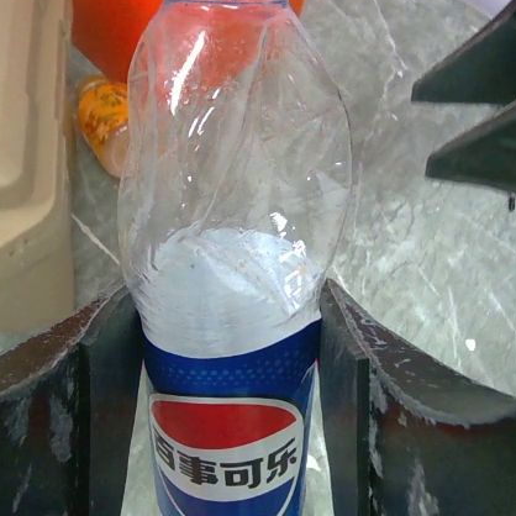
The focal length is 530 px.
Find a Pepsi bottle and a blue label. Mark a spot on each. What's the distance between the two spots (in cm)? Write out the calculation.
Pepsi bottle: pixel (236, 177), depth ≈ 10.4 cm
Blue label: pixel (228, 404), depth ≈ 12.1 cm
Offset across the image ≈ 5.0 cm
Depth offset = 12.1 - 10.4 = 1.7 cm
Total distance = sqrt(offset across the image^2 + depth offset^2) = sqrt(5.0^2 + 1.7^2) = 5.3 cm
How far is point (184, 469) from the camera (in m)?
0.13
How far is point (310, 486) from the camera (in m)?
0.39
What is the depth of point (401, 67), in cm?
64.6
